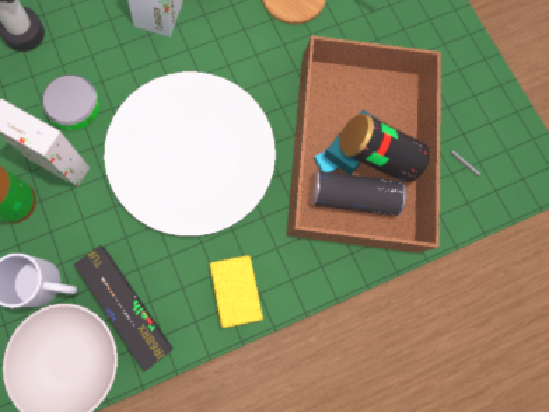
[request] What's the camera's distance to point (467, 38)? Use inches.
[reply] 35.3 in
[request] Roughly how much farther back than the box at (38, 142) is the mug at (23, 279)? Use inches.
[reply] 5.1 in
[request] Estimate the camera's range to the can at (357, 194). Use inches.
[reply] 29.9 in
